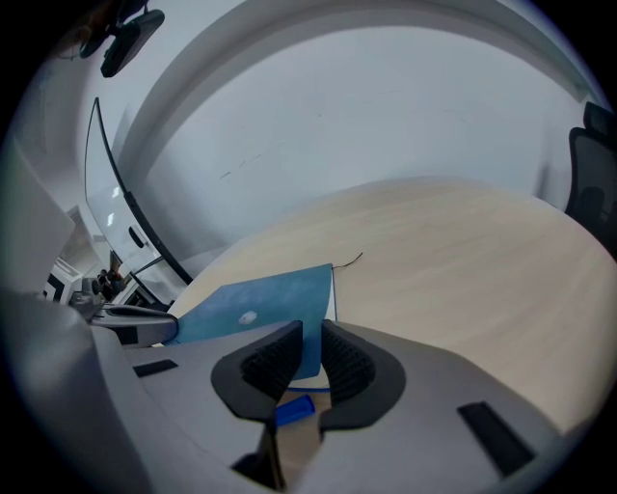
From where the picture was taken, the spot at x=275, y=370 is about 6.7 cm away.
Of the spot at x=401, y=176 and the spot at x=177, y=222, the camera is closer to the spot at x=401, y=176.
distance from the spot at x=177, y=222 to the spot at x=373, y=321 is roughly 123.3 cm
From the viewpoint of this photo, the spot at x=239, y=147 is 50.3 cm away.
